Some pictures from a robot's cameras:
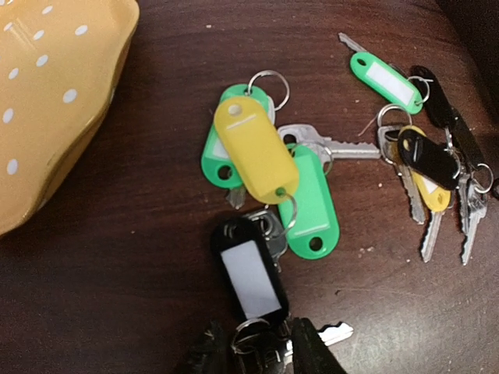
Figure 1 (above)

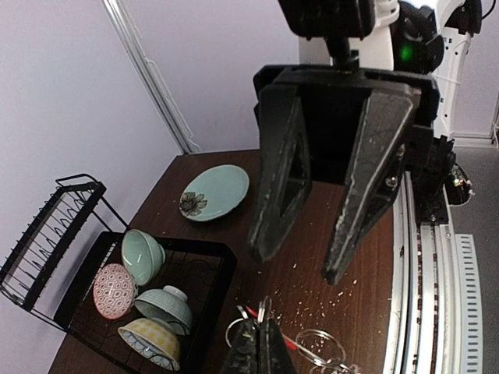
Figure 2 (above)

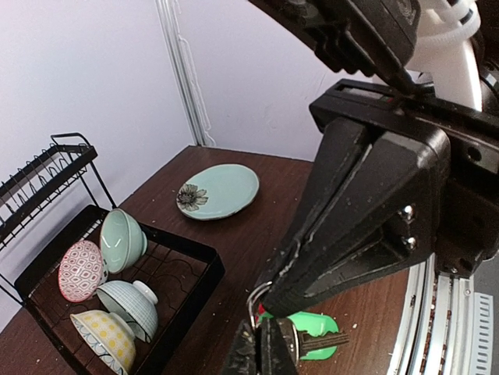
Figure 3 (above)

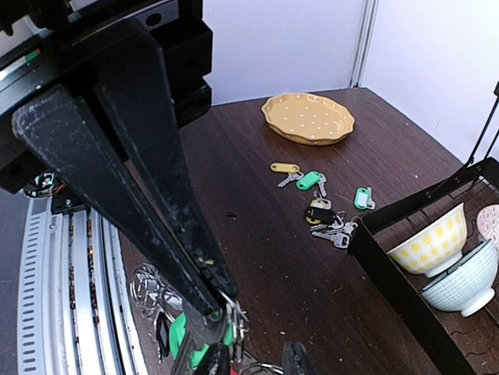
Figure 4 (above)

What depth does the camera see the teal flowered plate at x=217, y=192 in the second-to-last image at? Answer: 61.8 centimeters
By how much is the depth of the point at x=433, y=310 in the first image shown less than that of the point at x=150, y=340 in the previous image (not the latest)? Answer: 19.9 centimeters
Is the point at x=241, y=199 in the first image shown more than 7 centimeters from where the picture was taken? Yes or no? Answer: Yes
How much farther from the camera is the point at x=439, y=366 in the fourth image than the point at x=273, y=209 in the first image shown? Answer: 14.5 centimeters
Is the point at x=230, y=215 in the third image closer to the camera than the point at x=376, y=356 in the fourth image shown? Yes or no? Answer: No
